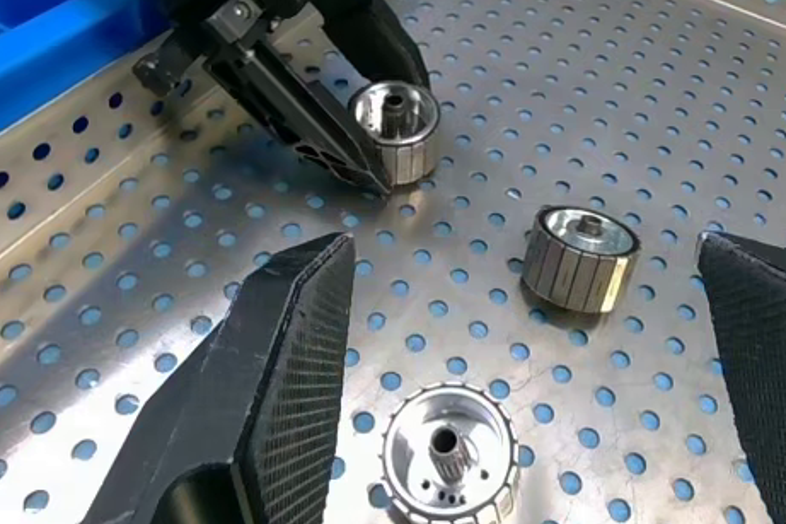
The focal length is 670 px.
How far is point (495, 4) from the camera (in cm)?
35.5
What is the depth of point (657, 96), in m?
0.32
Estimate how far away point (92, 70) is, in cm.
21.4
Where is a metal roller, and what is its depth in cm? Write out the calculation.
Location: (580, 255)
Edge pixels: (528, 243), (627, 276)
Size in the image = √((627 − 528)² + (276 − 243)²) = 104 px
True size ≈ 3.4 cm
Depth = focal length × true size / size in the image = 670 × 3.4 / 104 = 21.9 cm
